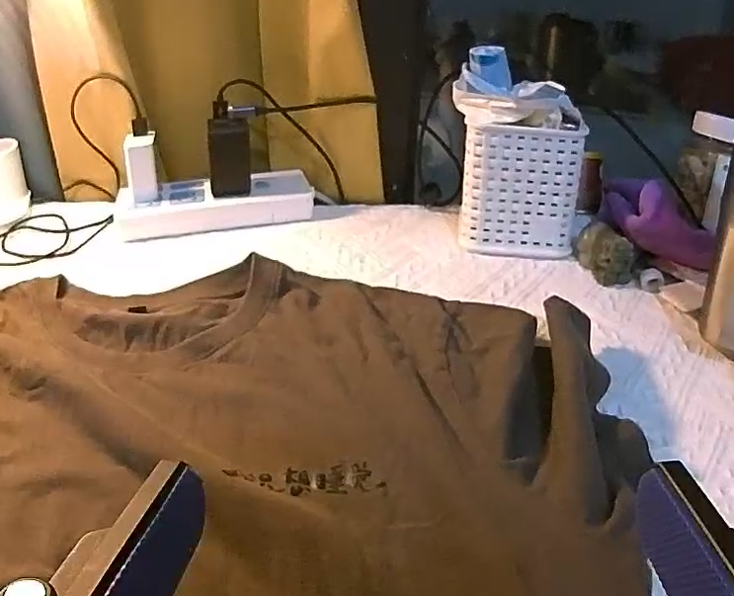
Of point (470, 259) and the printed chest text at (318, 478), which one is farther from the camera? point (470, 259)
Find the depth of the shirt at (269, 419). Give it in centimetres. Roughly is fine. 33
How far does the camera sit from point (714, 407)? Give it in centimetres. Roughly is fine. 33
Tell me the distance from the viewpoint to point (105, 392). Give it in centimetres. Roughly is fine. 33
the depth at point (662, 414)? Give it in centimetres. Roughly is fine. 33
